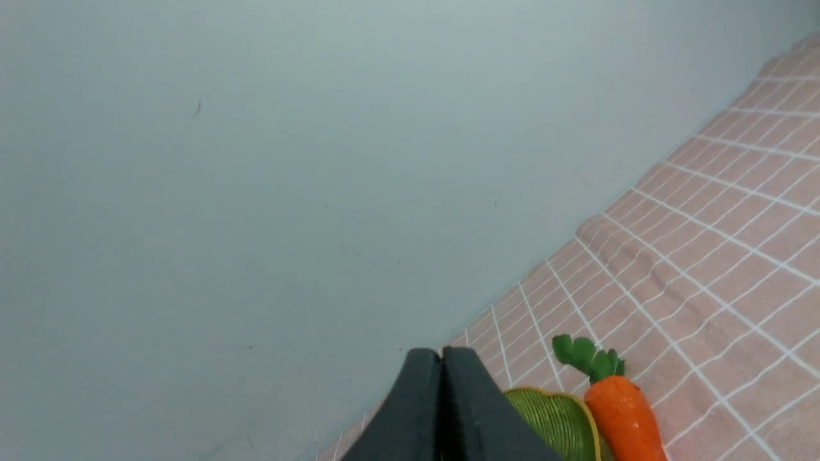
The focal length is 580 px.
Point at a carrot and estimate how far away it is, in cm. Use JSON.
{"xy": [616, 401], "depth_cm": 38.5}
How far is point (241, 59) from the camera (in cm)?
62.7
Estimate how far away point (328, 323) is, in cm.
75.1
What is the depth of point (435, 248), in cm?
73.7
